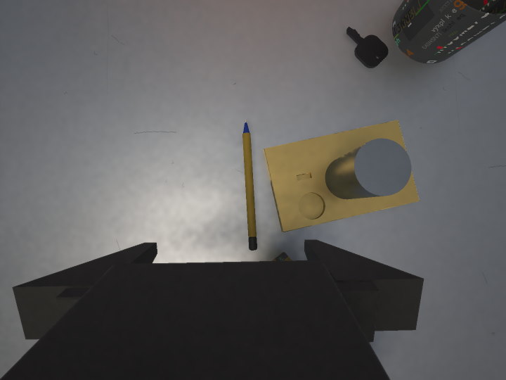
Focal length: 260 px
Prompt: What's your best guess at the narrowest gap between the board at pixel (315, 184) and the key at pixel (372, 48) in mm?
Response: 57 millimetres

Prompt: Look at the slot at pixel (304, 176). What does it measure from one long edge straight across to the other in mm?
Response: 5 millimetres

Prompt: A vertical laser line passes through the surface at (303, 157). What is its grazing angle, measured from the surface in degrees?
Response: 90 deg

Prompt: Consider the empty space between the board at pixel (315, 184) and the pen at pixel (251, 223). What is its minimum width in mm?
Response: 11 millimetres

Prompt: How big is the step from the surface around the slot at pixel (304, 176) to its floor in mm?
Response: 5 millimetres

